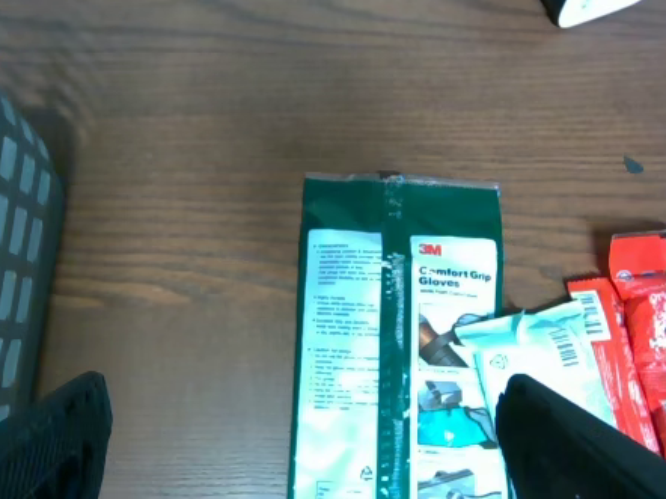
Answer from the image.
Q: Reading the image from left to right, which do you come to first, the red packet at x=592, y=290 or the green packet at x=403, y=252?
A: The green packet
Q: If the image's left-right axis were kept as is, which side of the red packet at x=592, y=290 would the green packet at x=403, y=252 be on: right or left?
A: Left
